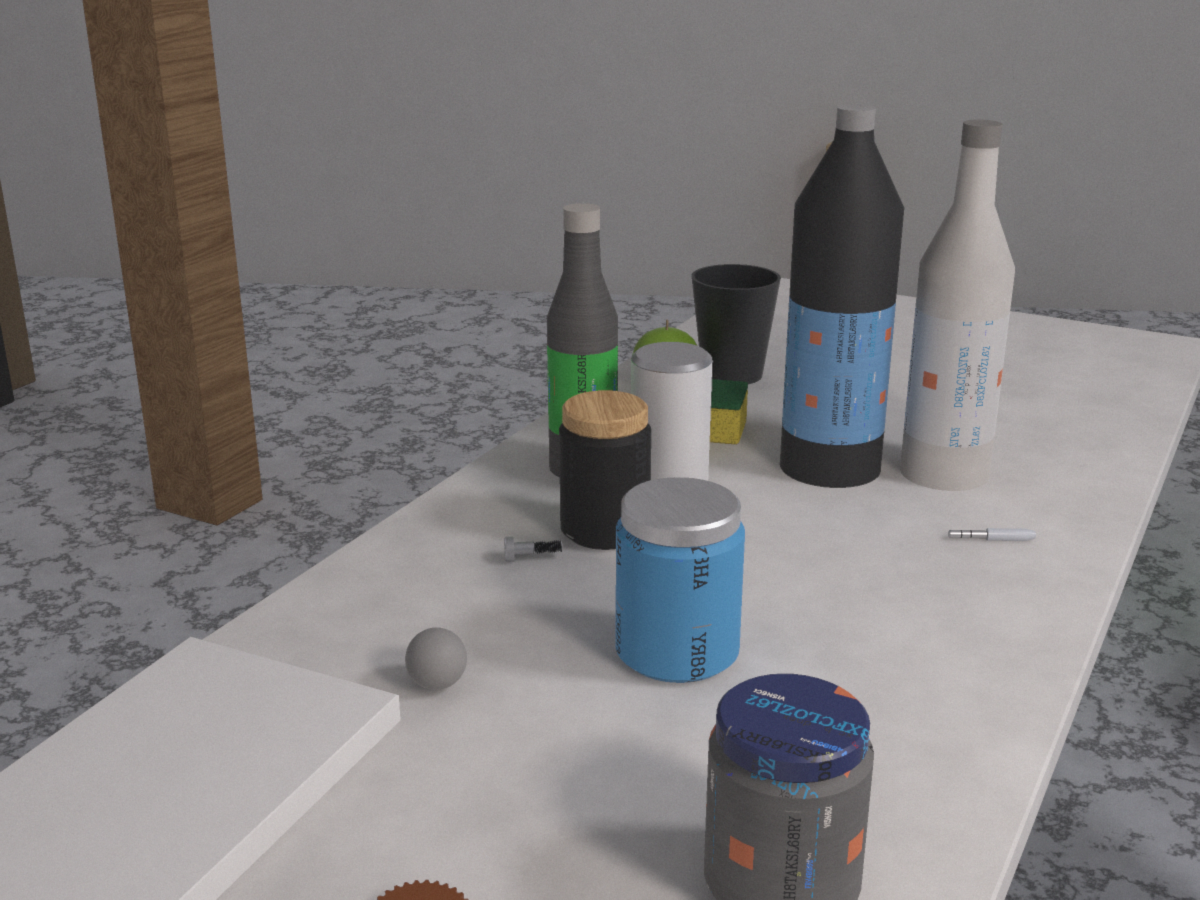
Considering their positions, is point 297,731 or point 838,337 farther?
point 838,337

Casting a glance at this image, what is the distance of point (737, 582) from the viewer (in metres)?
0.884

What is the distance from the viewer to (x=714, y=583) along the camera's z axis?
0.866m

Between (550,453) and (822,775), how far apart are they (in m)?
0.581

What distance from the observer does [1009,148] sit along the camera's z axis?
159.43 inches

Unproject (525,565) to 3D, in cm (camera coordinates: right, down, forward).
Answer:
(-5.7, 8.8, 104.3)

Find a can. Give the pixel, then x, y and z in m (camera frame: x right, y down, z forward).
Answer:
(675, 406), at (0.060, -0.035, 1.101)

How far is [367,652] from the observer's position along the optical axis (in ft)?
3.054

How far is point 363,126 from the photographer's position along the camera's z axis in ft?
13.873

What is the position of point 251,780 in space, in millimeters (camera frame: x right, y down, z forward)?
(-196, 185, 771)

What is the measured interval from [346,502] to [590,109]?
1704mm

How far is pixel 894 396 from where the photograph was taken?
4.472 ft

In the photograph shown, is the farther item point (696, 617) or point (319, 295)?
point (319, 295)

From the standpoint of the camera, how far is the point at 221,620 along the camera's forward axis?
2.523m

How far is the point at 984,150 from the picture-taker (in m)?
1.071

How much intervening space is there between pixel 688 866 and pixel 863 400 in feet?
1.680

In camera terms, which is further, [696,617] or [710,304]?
[710,304]

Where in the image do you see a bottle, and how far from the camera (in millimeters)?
(579, 323), 1126 millimeters

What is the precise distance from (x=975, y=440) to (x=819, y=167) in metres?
0.262
